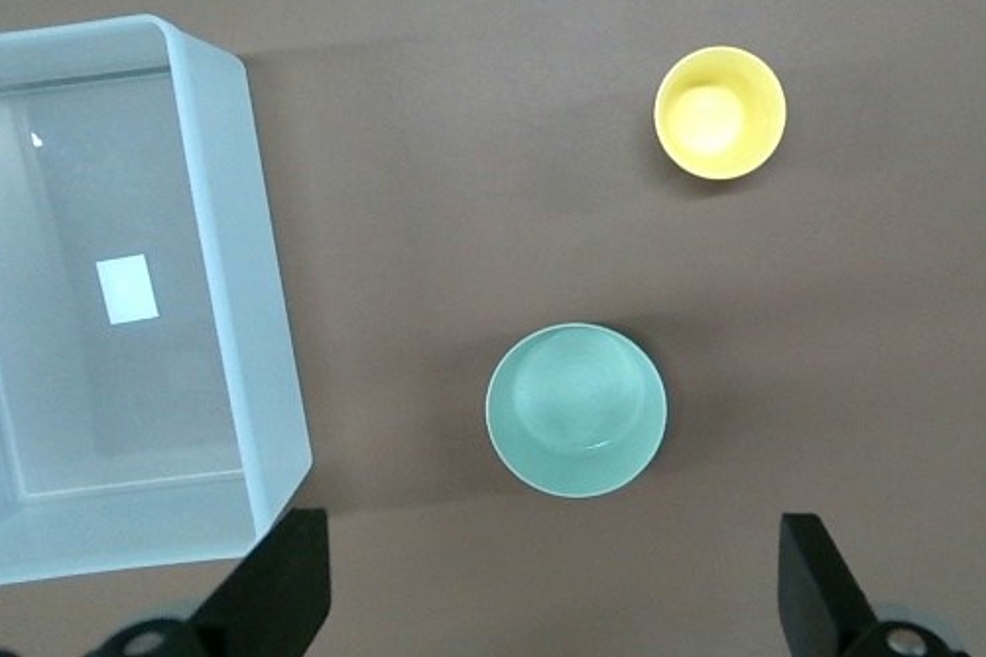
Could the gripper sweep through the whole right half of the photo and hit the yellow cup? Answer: Yes.
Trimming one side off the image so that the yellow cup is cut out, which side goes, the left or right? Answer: Right.
